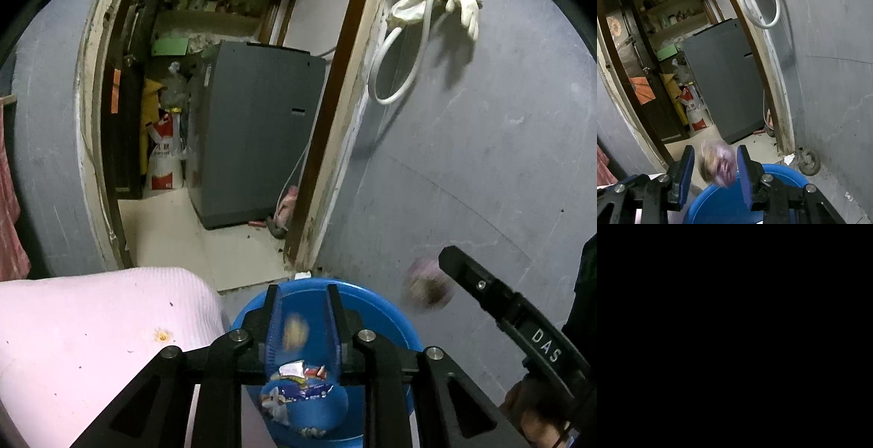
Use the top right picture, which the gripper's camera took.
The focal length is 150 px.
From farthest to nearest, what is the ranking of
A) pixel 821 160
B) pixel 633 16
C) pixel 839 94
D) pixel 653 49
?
pixel 653 49 → pixel 633 16 → pixel 821 160 → pixel 839 94

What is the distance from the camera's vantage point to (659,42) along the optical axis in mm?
1530

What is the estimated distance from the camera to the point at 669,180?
2.76 inches

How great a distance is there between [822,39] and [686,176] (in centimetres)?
55.3

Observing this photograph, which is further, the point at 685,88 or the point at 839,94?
the point at 685,88

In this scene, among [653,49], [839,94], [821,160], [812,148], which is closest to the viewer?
[839,94]

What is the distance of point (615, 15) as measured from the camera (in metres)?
0.905

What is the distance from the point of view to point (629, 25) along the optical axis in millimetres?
1009

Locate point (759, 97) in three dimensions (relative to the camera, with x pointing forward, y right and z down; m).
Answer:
(1.092, 0.181, -0.107)

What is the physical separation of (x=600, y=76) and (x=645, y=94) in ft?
2.797

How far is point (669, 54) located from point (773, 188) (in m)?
1.750

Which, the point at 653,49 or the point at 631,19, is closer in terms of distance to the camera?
the point at 631,19

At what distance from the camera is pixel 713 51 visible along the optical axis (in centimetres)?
90.6

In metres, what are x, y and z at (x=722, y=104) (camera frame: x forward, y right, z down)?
(1.037, -0.085, -0.054)

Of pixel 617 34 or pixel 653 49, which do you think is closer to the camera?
pixel 617 34

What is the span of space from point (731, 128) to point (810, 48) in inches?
31.68

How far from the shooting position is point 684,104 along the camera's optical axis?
59.94 inches

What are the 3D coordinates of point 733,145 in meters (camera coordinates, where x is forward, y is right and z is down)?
(1.154, -0.005, 0.264)

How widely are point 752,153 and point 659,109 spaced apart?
3.281 feet

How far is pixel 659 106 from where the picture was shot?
1347mm

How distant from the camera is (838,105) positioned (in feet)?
1.539

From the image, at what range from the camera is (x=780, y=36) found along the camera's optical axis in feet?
1.943

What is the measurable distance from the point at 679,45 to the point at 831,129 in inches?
67.50
